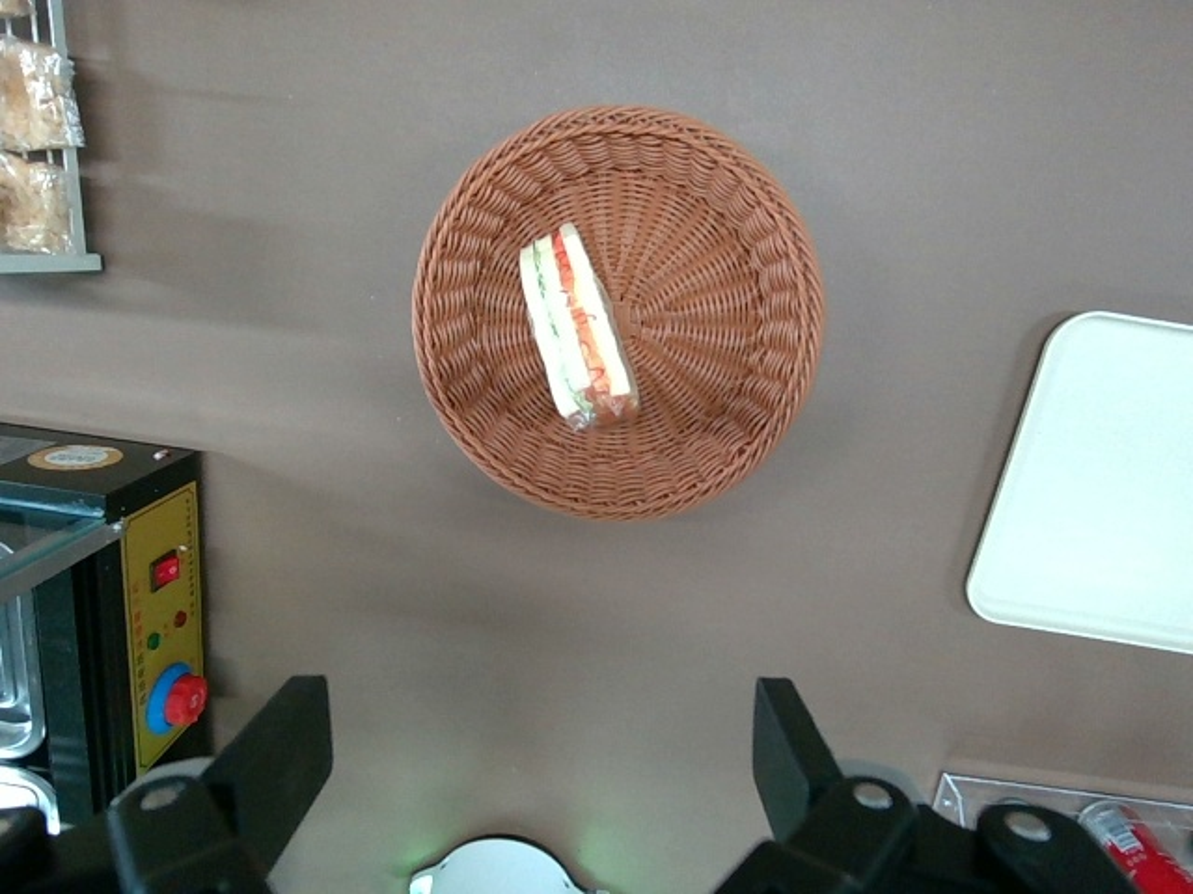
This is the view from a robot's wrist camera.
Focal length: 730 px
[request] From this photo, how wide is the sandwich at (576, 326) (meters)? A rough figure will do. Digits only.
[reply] 0.05
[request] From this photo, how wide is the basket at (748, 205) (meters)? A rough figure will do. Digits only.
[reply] 0.29
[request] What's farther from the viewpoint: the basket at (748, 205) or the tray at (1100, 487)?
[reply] tray
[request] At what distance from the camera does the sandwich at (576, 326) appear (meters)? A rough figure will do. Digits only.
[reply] 0.48
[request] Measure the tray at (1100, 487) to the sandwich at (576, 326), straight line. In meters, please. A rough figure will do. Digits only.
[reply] 0.45
